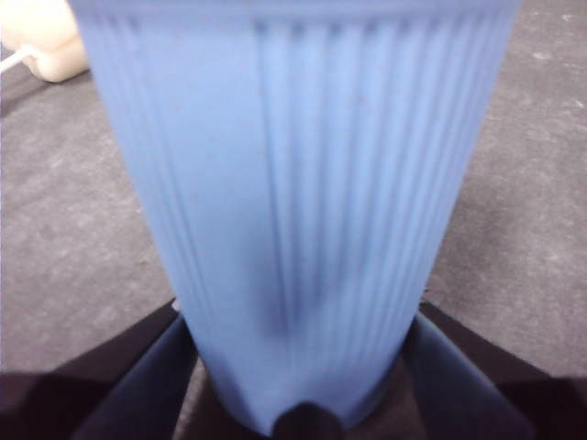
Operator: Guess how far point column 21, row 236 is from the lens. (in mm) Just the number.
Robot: 181
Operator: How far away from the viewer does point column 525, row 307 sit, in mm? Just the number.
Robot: 153
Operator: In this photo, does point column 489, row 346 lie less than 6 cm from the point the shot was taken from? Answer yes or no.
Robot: no
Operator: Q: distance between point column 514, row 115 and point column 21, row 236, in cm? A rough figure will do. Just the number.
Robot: 26
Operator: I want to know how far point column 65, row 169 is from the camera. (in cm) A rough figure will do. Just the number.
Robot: 21
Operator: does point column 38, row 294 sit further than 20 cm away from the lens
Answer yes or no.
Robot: no
